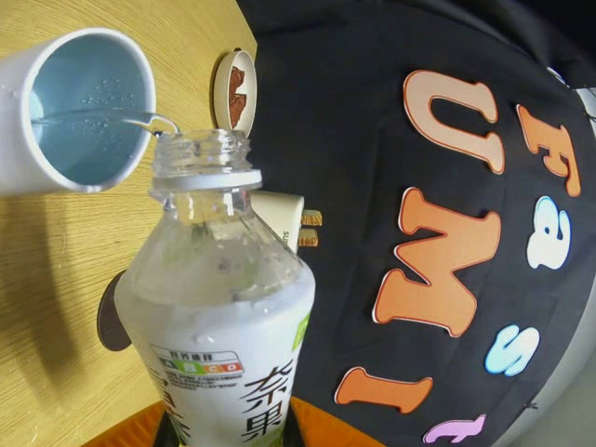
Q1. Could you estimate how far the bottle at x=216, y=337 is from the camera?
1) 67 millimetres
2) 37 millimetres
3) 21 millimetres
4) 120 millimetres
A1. 1) 67 millimetres

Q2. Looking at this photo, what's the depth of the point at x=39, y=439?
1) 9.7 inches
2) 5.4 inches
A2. 2) 5.4 inches

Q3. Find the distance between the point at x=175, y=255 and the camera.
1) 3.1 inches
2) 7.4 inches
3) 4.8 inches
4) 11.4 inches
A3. 1) 3.1 inches

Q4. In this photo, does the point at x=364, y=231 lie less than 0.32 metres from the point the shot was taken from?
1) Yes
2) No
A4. 2) No

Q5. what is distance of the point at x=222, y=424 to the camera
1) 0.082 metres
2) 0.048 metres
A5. 1) 0.082 metres

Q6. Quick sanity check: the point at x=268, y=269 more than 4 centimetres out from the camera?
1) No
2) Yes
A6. 2) Yes

